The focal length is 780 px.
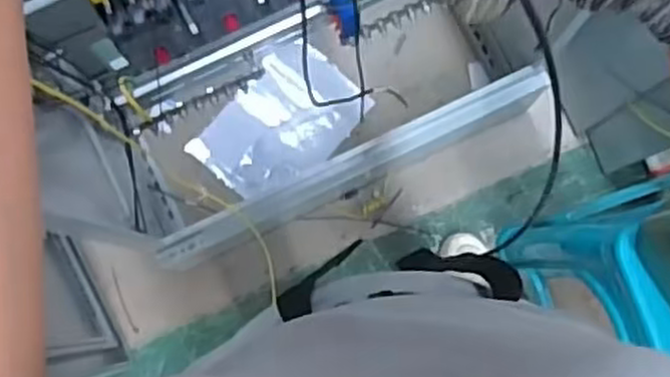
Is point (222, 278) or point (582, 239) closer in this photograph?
point (582, 239)

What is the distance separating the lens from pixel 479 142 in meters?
1.416

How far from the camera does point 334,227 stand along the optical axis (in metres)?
1.390

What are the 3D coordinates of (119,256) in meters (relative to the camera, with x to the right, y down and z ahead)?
(-0.387, 0.122, 1.393)

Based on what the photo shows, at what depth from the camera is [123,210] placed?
3.795ft

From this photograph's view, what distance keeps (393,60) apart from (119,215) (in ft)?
1.852

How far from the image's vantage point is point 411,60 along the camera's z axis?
141.1 cm

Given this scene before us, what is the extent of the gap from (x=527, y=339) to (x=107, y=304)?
3.939ft

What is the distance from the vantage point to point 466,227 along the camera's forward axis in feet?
4.514

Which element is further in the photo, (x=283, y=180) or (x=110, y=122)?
(x=283, y=180)

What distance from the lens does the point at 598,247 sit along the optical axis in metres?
1.013

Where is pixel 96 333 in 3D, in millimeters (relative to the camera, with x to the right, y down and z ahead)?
(-405, 247, 1317)

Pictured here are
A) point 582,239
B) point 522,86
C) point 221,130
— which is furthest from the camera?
point 221,130

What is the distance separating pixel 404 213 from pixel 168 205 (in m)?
0.425

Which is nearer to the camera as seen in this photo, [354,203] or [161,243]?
[161,243]

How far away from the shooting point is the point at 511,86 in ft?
4.124

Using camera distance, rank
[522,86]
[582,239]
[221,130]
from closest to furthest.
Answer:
[582,239] < [522,86] < [221,130]

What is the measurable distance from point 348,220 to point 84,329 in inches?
19.28

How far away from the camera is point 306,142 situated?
144.6 centimetres

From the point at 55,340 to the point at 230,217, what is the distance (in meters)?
0.362

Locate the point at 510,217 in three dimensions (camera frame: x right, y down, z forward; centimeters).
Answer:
(31.3, 5.1, 138.4)

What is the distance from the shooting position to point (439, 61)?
1415 mm

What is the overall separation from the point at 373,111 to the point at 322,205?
7.81 inches
